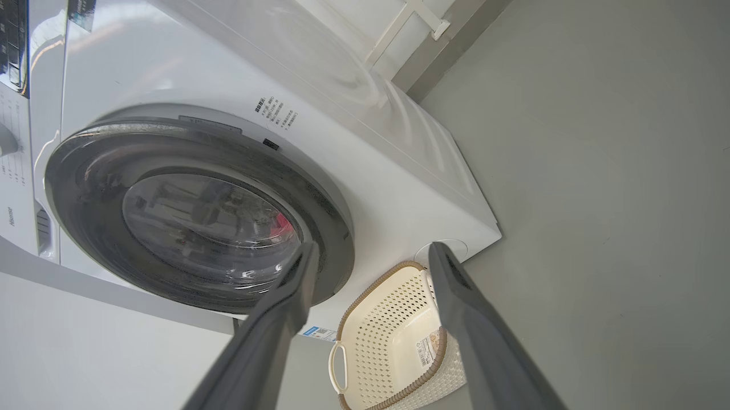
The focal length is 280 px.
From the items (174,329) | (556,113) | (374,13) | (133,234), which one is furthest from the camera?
(174,329)

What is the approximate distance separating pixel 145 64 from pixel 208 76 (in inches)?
2.64

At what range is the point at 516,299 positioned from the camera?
47.4 centimetres

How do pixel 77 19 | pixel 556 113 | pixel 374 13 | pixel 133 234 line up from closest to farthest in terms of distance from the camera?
pixel 77 19 < pixel 133 234 < pixel 556 113 < pixel 374 13

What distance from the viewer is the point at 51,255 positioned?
50.7 cm

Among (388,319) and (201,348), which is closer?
(388,319)

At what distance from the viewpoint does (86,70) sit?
29.6cm

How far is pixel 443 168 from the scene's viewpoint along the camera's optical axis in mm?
513

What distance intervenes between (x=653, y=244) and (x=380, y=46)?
1011 millimetres

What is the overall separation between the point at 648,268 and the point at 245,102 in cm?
54.8

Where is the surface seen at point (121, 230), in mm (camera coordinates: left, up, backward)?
(392, -38, -441)

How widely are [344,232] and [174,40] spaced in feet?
1.001

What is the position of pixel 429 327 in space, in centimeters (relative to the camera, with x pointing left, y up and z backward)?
(-14.2, -25.8, -59.7)

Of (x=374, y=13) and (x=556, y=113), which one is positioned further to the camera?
(x=374, y=13)

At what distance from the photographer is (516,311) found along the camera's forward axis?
464 mm

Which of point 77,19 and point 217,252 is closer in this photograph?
point 77,19

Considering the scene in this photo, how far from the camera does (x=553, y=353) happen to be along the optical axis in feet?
1.292

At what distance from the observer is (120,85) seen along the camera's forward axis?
30.9 cm

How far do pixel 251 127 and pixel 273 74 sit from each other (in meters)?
0.072

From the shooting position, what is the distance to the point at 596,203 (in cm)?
42.9

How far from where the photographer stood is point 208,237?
1.897 feet

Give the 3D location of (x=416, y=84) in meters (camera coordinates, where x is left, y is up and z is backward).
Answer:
(-0.197, 0.457, -1.031)

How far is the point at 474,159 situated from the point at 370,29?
2.272 ft
